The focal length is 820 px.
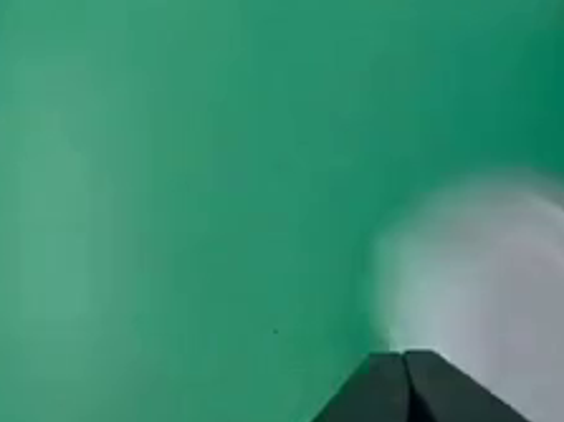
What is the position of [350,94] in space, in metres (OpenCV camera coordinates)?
(0.026, -0.042, 0.302)

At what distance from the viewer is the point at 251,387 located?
0.816 feet

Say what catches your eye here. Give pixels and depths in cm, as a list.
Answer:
- blurred silver tin (534, 304): 28.3 cm

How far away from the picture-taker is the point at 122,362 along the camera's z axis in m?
0.244

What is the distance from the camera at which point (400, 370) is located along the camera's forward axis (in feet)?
0.312

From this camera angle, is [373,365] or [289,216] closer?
[373,365]

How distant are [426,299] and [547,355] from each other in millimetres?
47

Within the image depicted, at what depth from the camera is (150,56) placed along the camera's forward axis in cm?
29.0

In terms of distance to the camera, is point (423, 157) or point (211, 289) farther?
point (423, 157)

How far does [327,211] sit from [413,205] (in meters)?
0.032

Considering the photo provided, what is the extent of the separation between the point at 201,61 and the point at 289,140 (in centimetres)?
4.2

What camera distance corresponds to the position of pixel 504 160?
1.004 feet

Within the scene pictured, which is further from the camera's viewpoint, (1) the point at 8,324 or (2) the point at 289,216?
(2) the point at 289,216

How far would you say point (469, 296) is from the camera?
27.8 cm

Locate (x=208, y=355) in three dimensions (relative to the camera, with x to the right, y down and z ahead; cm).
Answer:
(-2.2, 4.4, 25.0)

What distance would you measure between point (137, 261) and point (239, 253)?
3.2 centimetres

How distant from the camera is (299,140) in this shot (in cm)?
29.0

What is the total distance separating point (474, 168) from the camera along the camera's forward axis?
11.86 inches
